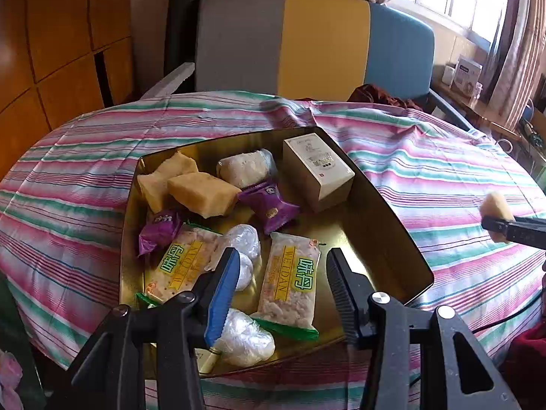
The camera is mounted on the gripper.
[request] I'm wondering whether the white box is less wide than 100 mm.
a. No
b. Yes
[reply] b
[request] What's the overall length of the white box?
a. 107 mm
b. 198 mm
[reply] a
[request] Which is further off, the striped tablecloth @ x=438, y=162 or the white box?
a. the white box
b. the striped tablecloth
[reply] b
[request] Give me the range from the camera to the gold tin tray.
a. 141 mm
b. 237 mm
[reply] b
